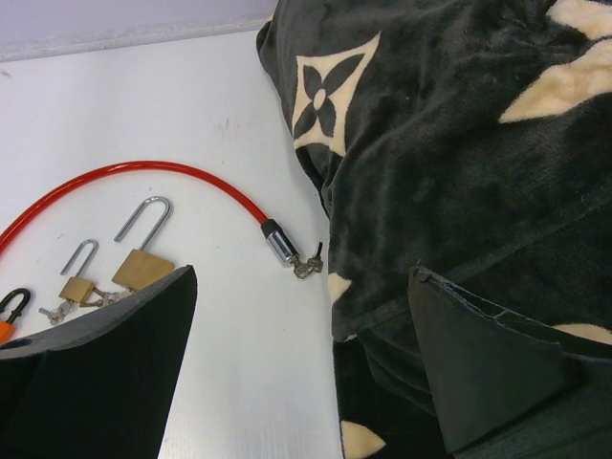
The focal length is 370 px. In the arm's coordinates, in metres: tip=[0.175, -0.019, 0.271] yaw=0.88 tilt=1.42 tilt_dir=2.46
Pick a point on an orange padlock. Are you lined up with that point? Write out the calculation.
Orange padlock: at (7, 329)
Where the gripper would land, going straight down: (313, 378)
Error right in the picture ≈ -0.331 m
Error up in the picture ≈ 0.048 m
Picture right, in the arm's axes = (cos(yaw), sin(yaw)) = (cos(0.88), sin(0.88)) = (0.637, 0.771)
Picture up, in the arm's axes = (-sin(yaw), cos(yaw)) = (-0.771, 0.637)
Move = error right * picture right + error up * picture up = -0.331 * (0.637, 0.771) + 0.048 * (-0.771, 0.637) = (-0.248, -0.225) m
New position = tip + move = (0.175, -0.019) + (-0.248, -0.225) = (-0.073, -0.244) m
Length of the move = sqrt((-0.248)^2 + (-0.225)^2) = 0.335 m
Lined up (within 0.02 m)? 0.335 >= 0.02, so no
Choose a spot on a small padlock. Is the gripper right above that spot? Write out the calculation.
Small padlock: at (143, 268)
Where the gripper would land, going straight down: (313, 378)
Error right in the picture ≈ -0.195 m
Error up in the picture ≈ 0.118 m
Picture right, in the arm's axes = (cos(yaw), sin(yaw)) = (cos(0.88), sin(0.88)) = (0.637, 0.771)
Picture up, in the arm's axes = (-sin(yaw), cos(yaw)) = (-0.771, 0.637)
Move = error right * picture right + error up * picture up = -0.195 * (0.637, 0.771) + 0.118 * (-0.771, 0.637) = (-0.215, -0.075) m
New position = tip + move = (0.175, -0.019) + (-0.215, -0.075) = (-0.040, -0.094) m
Length of the move = sqrt((-0.215)^2 + (-0.075)^2) = 0.228 m
Lined up (within 0.02 m)? 0.228 >= 0.02, so no
